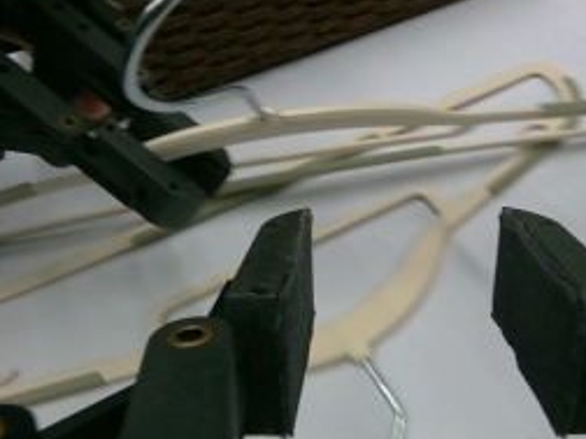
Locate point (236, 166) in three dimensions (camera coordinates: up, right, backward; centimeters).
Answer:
(3.2, -3.3, -30.8)

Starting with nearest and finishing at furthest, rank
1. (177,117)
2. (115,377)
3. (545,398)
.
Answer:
(545,398) < (177,117) < (115,377)

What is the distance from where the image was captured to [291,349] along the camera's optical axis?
79 millimetres

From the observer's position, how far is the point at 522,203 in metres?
0.245

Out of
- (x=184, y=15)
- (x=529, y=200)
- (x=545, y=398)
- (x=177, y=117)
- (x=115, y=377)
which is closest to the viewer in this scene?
(x=545, y=398)

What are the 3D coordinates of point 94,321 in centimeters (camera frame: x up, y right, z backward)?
(-4.8, -9.2, -25.0)

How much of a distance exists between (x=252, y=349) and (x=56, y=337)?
0.670 ft

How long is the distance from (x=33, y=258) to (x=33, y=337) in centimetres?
5.4

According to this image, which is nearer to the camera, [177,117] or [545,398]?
[545,398]

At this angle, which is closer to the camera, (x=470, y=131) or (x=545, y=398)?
(x=545, y=398)

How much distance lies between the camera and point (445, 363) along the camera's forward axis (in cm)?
19.7

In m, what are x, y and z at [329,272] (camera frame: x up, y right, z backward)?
(-0.025, 0.018, -0.241)

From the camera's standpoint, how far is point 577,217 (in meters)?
0.231

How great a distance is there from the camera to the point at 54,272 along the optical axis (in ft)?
0.905

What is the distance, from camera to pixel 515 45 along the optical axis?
345 millimetres

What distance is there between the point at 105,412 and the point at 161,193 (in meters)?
0.113

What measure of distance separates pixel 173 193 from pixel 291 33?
0.233 metres

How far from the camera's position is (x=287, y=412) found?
0.077 meters

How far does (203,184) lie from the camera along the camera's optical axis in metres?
0.202

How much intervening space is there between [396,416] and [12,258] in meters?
0.222

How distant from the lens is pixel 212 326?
0.073 metres

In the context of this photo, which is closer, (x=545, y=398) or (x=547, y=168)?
(x=545, y=398)

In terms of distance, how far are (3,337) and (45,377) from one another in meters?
0.041
